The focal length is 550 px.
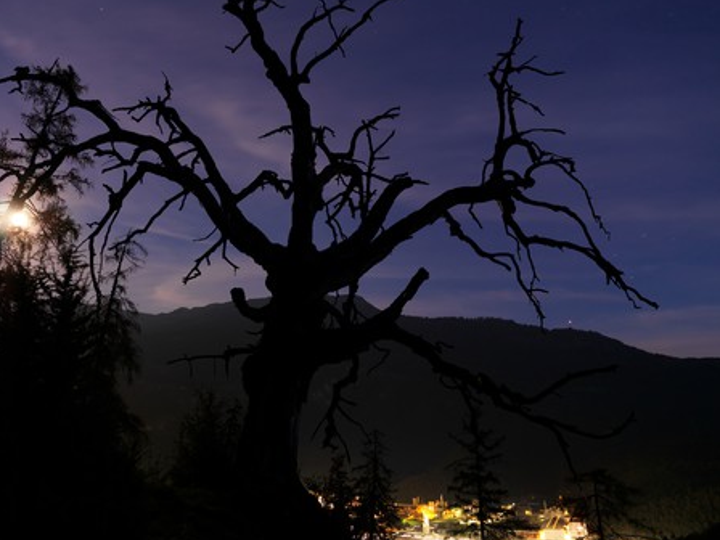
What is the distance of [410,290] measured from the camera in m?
7.40

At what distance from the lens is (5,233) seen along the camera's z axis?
17766mm

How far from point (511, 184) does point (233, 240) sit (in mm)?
3909

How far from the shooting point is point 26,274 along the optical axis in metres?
5.19

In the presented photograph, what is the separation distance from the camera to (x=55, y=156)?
22.2ft

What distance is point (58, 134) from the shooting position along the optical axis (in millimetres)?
19009

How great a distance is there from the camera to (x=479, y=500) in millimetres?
46907

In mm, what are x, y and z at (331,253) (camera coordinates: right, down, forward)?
(-384, -233, 7478)

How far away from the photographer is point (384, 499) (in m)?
42.4

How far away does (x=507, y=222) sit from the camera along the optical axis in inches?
324

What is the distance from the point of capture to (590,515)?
4169 centimetres

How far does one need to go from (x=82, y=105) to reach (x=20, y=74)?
84 cm

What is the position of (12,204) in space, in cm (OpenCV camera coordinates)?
(-420, -78, 638)

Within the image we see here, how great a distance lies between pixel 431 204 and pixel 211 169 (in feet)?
10.2

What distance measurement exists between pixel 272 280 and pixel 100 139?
296cm

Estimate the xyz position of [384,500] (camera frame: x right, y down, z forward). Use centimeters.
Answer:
(182, 1738, 4309)

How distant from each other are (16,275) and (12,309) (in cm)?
73
